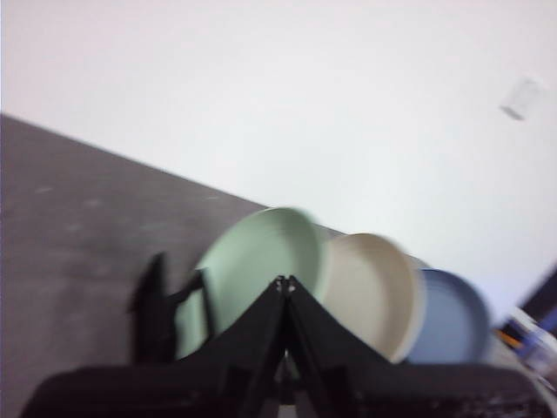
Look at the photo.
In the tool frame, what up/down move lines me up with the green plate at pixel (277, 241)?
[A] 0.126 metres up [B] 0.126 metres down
[B]
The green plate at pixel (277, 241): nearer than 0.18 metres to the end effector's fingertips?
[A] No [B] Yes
[A]
